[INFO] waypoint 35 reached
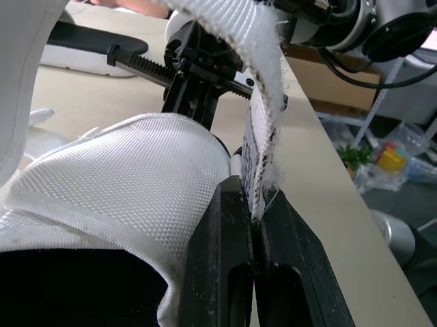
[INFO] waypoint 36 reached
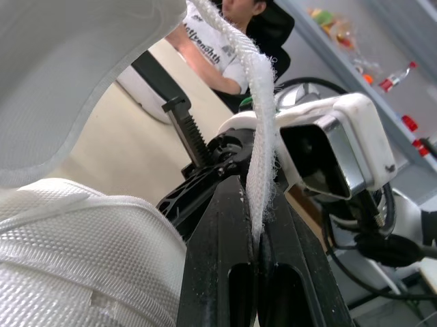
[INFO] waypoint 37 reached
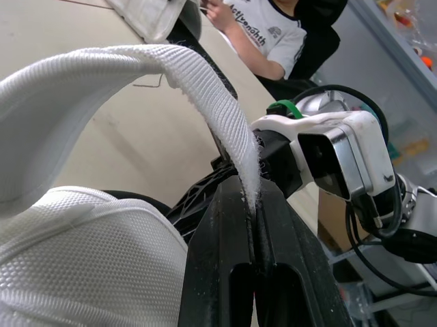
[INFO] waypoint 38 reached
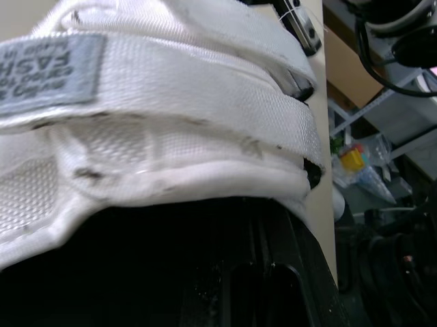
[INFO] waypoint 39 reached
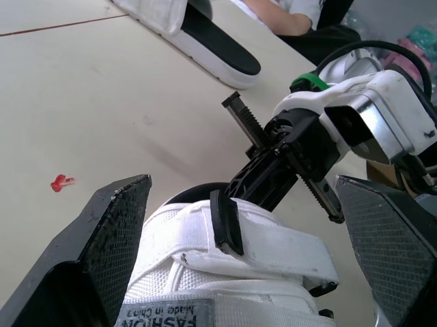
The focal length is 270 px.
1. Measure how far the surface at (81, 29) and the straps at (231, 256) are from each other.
Close to 29.2 cm.
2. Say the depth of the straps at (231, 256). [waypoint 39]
Maybe 10.3 cm.
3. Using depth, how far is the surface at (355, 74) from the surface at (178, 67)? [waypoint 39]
Best guess: 19.9 cm.
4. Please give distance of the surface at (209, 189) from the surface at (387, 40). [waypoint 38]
30.9 cm or so.
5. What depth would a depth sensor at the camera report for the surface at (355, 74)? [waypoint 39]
Depth: 21.2 cm.
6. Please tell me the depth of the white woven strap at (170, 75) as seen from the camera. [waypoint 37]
6.4 cm from the camera.
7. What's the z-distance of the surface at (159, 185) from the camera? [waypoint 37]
Roughly 21.8 cm from the viewpoint.
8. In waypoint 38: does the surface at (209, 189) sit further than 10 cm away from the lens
no
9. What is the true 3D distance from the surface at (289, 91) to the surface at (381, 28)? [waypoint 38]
Best guess: 25.0 cm.
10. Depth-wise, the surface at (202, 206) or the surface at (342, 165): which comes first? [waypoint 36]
The surface at (342, 165) sits closer.
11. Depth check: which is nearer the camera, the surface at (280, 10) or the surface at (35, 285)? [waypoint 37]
Should be the surface at (35, 285).
